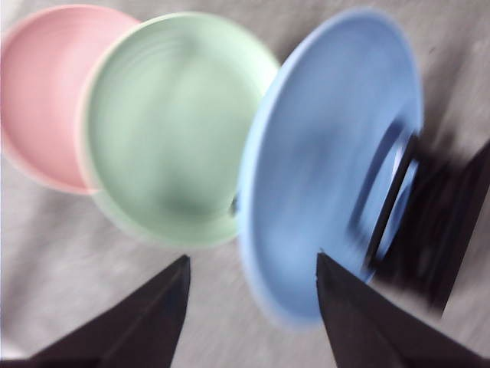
Along the gripper's pointing direction, how far is the fingertip plane from the pink plate located at (51,50) (mm)? 307mm
How far is the blue plate located at (338,116) from where the picture was taken (mm)? 221mm
Up-down offset from the TCP line to the green plate located at (176,91), per the wrist camera (mm)? 36mm up
Along the gripper's pointing direction, would the green plate located at (176,91) lie beyond a 400mm advance? (Y/N) N
Before grasping the green plate located at (176,91), does the gripper need to go left? (Y/N) Y
Verify: TCP axis passes within 36mm of the blue plate located at (338,116). (Y/N) N
